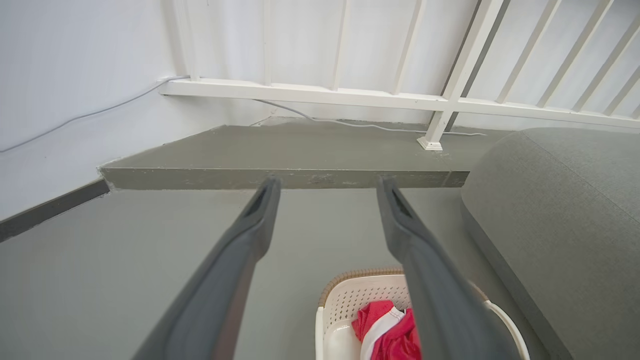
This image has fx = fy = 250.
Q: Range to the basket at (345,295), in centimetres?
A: Approx. 41 cm
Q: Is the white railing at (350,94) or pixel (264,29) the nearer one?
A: Pixel (264,29)
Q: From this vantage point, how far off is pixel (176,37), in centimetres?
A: Approx. 58 cm
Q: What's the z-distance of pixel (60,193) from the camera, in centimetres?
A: Approx. 54 cm
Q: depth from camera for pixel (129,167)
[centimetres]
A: Approx. 61 cm
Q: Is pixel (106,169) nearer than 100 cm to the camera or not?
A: Yes
